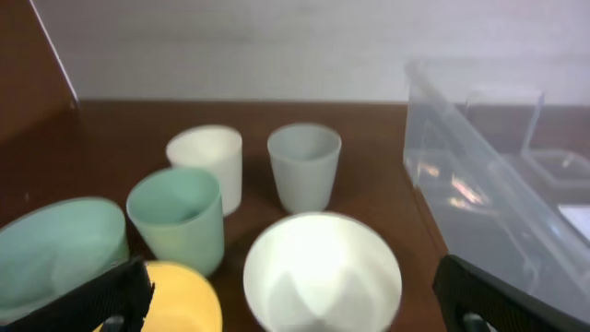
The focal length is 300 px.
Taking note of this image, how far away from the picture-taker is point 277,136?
13.12 inches

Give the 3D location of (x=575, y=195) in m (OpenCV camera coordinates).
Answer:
(0.338, 0.034, 0.358)

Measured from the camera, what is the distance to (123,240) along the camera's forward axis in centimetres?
25.4

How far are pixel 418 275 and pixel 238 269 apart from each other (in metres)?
0.169

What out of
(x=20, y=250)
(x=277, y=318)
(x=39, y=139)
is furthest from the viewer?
(x=39, y=139)

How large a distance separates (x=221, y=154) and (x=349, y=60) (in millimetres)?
337

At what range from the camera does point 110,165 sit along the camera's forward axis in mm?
438

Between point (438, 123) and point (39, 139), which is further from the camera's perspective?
point (39, 139)

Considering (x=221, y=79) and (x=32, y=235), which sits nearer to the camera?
(x=32, y=235)

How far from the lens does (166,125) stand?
539 mm

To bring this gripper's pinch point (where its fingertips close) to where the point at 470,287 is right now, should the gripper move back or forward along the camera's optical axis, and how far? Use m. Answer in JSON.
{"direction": "back", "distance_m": 0.018}

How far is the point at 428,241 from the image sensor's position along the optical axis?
311mm

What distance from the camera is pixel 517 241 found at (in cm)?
17.3

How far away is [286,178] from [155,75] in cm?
46.5

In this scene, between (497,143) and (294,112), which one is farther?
(294,112)

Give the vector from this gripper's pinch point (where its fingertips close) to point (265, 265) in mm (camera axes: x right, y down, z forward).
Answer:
(-26, 52, 166)

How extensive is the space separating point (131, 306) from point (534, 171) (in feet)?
1.589

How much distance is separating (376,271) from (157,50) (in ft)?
1.884

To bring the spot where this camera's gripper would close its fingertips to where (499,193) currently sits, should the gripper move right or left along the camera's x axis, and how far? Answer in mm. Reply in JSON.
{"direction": "right", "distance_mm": 127}

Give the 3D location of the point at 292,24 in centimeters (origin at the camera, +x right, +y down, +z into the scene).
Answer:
(-0.6, -25.7, 53.8)

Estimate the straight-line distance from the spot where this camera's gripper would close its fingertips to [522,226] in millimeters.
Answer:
143

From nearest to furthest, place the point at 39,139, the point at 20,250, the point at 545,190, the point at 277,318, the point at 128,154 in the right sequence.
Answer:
the point at 277,318
the point at 20,250
the point at 545,190
the point at 128,154
the point at 39,139

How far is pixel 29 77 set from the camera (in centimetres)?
55.8

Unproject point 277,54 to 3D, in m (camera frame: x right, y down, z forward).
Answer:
(-0.034, -0.214, 0.570)

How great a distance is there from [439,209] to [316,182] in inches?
5.25

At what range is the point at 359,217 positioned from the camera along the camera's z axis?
340mm

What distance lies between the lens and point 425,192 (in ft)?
1.154
